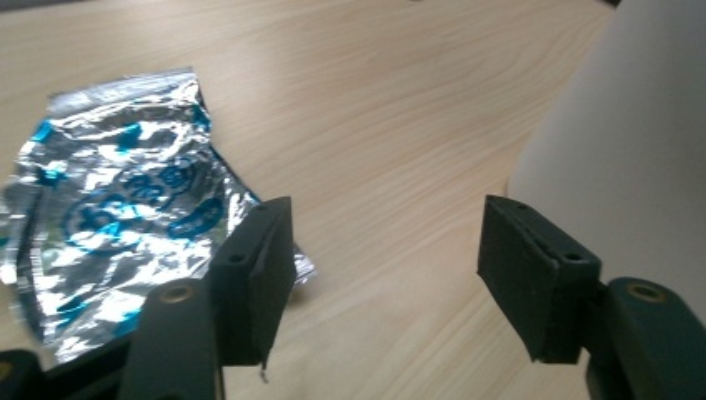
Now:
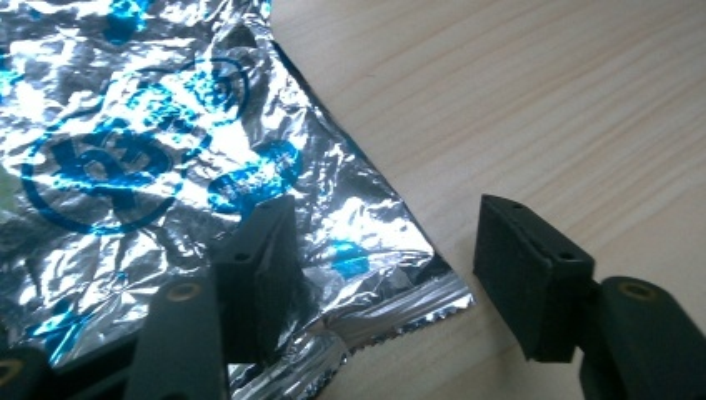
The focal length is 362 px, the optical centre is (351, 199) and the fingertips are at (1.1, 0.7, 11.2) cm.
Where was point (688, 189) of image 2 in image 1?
[452, 229]
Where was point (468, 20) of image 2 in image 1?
[341, 126]
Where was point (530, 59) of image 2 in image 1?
[376, 151]
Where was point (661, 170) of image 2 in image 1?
[440, 219]
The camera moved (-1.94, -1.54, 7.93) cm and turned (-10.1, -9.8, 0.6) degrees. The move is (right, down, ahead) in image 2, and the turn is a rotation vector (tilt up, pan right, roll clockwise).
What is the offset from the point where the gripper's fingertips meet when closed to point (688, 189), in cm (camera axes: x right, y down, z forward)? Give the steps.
In image 1: (452, 229)
Lens distortion: small
Corrected for the turn = (452, 229) rotated by (10.1, 9.8, -0.6) degrees = (523, 163)
Disparity in x = 523 - 688 = -165 px
Pixels from centre = 523 - 351 = 172 px
Depth = (focal length * move right - pixels from centre * move ahead) / disparity = (362 * (-1.94) - 172 * 7.93) / (-165) = (-702.28 - 1363.96) / (-165) = -2066.24 / (-165) = 12.5 cm
Right of the camera ≈ 11.8 cm
Down from the camera ≈ -0.4 cm
Offset = (right, down, depth) - fingertips = (11.8, -0.4, 12.5) - (1.1, 0.7, 11.2) = (10.7, -1.1, 1.3) cm
Would closing now pinch that exact spot? no
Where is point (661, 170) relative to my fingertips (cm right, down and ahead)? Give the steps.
In image 1: (440, 219)
Lens distortion: small
Corrected for the turn = (440, 219) rotated by (10.1, 9.8, -0.6) degrees = (510, 153)
Disparity in x = 510 - 661 = -151 px
Pixels from centre = 510 - 351 = 159 px
Depth = (focal length * move right - pixels from centre * move ahead) / disparity = (362 * (-1.94) - 159 * 7.93) / (-151) = (-702.28 - 1260.87) / (-151) = -1963.15 / (-151) = 13.0 cm
Right of the camera ≈ 11.3 cm
Down from the camera ≈ -1.0 cm
Offset = (right, down, depth) - fingertips = (11.3, -1.0, 13.0) - (1.1, 0.7, 11.2) = (10.2, -1.7, 1.8) cm
Would closing now pinch that exact spot? no
